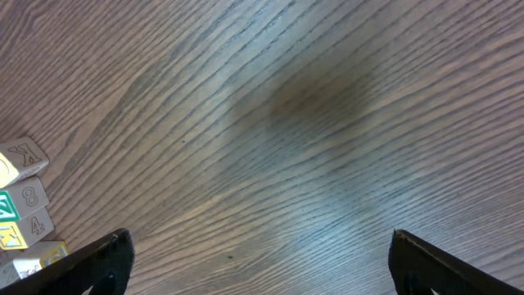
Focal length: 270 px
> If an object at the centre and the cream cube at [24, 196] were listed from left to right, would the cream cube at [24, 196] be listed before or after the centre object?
Before.
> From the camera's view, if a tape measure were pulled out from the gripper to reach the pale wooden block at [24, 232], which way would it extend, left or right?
Left.
